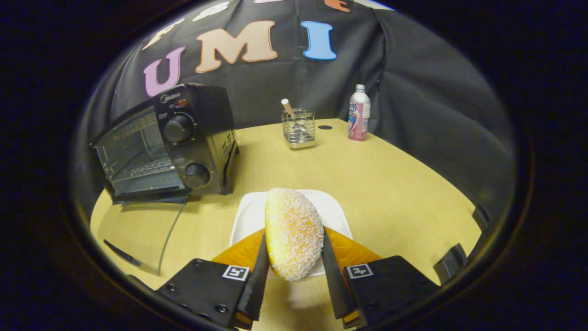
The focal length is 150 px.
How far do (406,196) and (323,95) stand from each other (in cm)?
59.8

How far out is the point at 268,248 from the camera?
0.101 meters

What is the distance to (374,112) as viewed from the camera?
2.333 feet

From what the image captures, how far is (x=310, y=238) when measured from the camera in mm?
108

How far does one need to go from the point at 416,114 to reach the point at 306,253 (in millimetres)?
804

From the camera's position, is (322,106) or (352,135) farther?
(322,106)

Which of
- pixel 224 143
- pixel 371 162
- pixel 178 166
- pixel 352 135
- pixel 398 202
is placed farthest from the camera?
pixel 352 135

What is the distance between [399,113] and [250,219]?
838 millimetres

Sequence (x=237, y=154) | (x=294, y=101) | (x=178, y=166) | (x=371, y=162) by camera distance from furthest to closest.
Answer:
1. (x=294, y=101)
2. (x=237, y=154)
3. (x=371, y=162)
4. (x=178, y=166)

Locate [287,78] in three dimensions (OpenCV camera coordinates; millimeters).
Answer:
(-45, -452, 524)

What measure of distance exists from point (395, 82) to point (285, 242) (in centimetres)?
89.7

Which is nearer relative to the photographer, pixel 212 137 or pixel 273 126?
pixel 212 137

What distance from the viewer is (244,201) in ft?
0.666

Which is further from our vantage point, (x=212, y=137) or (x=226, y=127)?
(x=226, y=127)

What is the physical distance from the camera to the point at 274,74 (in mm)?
501

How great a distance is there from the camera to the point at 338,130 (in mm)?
522

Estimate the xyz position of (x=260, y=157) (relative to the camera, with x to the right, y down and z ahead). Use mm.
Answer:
(-89, -39, 352)

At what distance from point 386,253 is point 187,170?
275mm

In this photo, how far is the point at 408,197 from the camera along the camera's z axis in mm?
201

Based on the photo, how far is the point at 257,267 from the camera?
74mm

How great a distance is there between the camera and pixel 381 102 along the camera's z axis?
2.186 feet

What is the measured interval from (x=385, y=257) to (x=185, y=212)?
290mm

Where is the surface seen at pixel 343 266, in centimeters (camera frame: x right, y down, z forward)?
(2.8, 6.7, 7.1)
